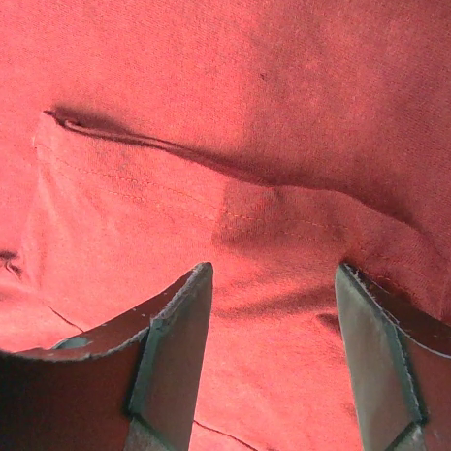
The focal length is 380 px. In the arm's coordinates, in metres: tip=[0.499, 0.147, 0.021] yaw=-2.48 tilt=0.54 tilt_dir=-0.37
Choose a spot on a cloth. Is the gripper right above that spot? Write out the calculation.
Cloth: at (391, 131)
Spot straight below the gripper: (279, 261)
Gap right in the image: about 0.039 m
Gap up in the image: about 0.055 m
Image right, in the arm's axes = (cos(yaw), sin(yaw)) = (cos(-2.48), sin(-2.48)) = (-0.789, -0.614)
Image up, in the arm's axes = (-sin(yaw), cos(yaw)) = (0.614, -0.789)
Move = gap right * image right + gap up * image up = 0.039 * (-0.789, -0.614) + 0.055 * (0.614, -0.789) = (0.003, -0.067) m
Target = tip + move = (0.499, 0.147) + (0.003, -0.067) = (0.502, 0.080) m
Distance to move = sqrt(0.003^2 + (-0.067)^2) = 0.067 m
Lined up (within 0.02 m)? 0.067 >= 0.02, so no
